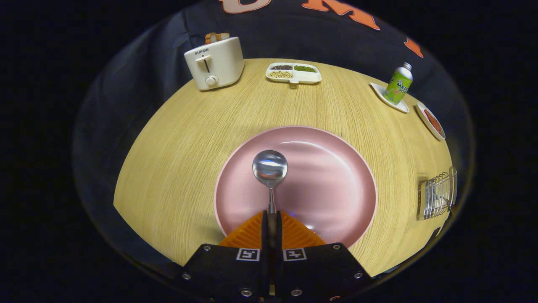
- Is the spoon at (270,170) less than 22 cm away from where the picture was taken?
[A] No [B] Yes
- B
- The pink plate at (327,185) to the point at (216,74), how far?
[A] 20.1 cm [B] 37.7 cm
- B
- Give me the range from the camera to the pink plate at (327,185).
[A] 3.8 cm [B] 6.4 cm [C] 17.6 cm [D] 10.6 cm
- C
